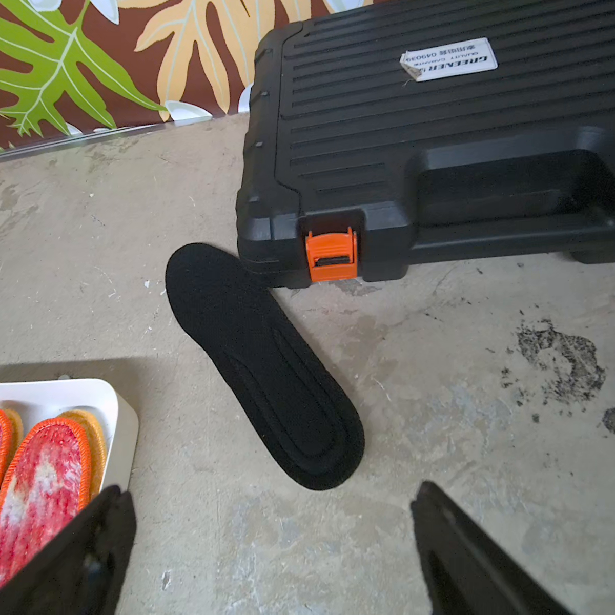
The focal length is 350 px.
The gripper is lined up with the black case at (496, 132) once it moves 152 millimeters right and 82 millimeters up.
The gripper's remaining advance to be level with the black case at (496, 132) is 195 millimeters.
